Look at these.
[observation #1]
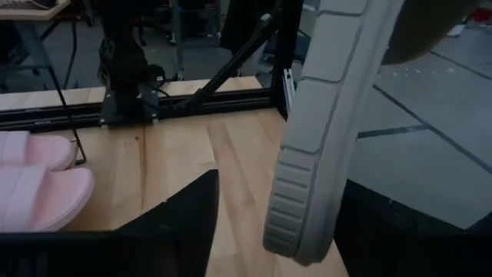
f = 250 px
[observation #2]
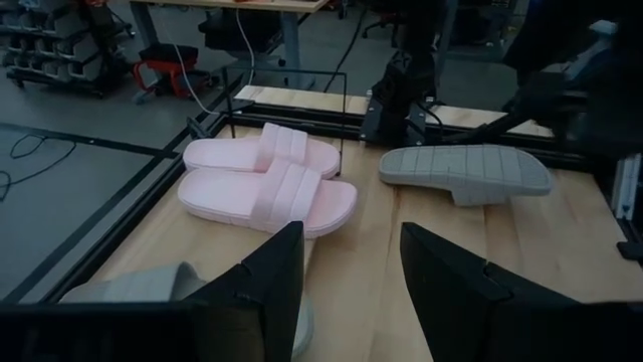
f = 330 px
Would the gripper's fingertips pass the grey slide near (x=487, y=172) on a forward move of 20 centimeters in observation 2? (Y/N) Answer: N
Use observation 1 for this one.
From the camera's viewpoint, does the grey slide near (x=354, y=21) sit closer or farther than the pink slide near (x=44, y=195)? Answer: closer
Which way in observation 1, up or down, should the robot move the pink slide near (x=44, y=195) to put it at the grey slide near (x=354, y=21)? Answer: up
